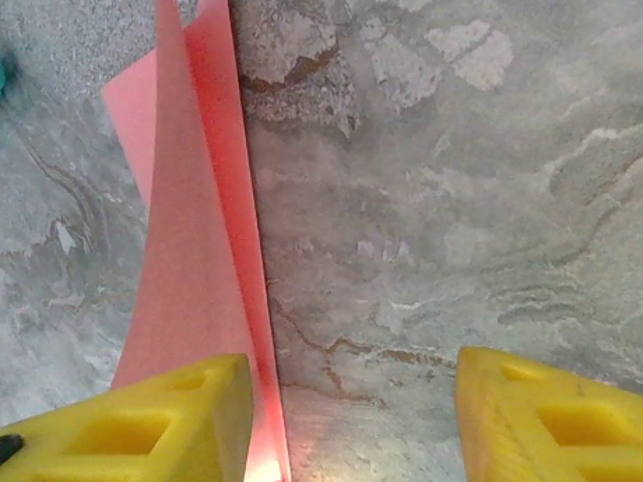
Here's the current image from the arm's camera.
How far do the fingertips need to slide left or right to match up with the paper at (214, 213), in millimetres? 39 millimetres to the left, approximately.
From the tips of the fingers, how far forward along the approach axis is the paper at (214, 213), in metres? 0.07 metres in the pointing direction.
